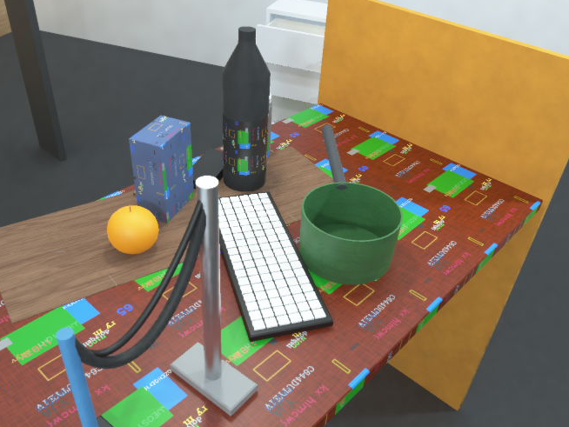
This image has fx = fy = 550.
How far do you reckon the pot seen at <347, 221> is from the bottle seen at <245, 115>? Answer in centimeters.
27.3 centimeters
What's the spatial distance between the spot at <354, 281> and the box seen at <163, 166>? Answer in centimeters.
37.9 centimeters
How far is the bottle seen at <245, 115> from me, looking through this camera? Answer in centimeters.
101.0 centimeters
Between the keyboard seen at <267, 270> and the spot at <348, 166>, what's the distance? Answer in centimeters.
41.2 centimeters
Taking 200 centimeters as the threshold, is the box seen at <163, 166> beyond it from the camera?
no
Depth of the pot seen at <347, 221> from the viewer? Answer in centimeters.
103.1 centimeters
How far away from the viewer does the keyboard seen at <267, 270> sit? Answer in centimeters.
89.8 centimeters
